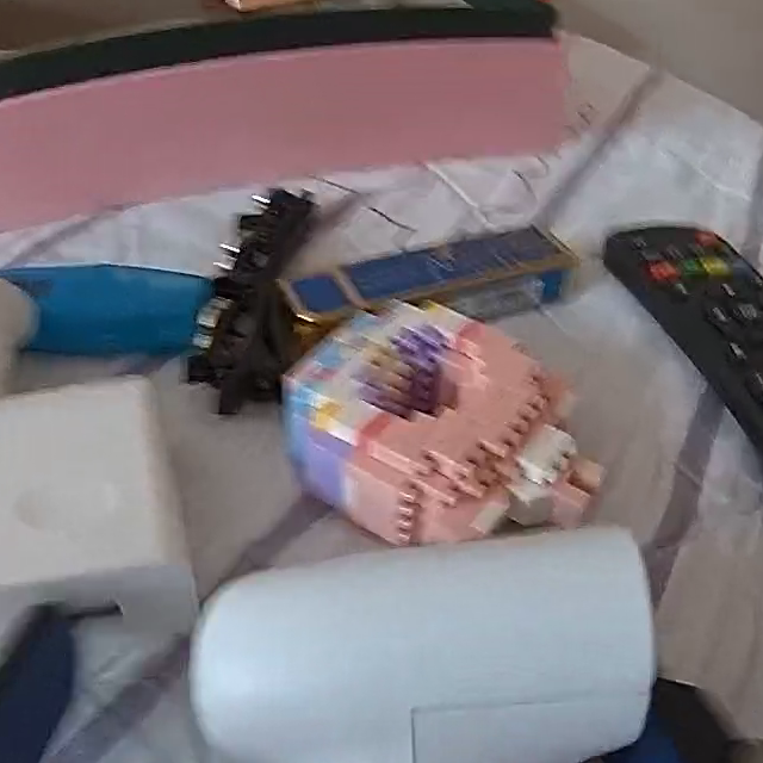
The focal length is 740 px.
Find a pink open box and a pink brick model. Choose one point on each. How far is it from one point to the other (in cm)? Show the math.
Pink open box: pixel (191, 132), depth ≈ 22.7 cm
Pink brick model: pixel (429, 430), depth ≈ 13.1 cm
Difference in the image plane ≈ 11.3 cm
Depth difference = 22.7 - 13.1 = 9.6 cm
Straight-line distance = √(difference in the image plane² + depth difference²) = √(11.3² + 9.6²) = 14.8 cm
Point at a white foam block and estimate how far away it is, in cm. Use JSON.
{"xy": [72, 508], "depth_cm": 12.2}
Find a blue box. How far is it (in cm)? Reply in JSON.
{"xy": [453, 270], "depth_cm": 18.4}
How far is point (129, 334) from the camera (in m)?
0.177
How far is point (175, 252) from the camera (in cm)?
21.5
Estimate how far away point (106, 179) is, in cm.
23.0
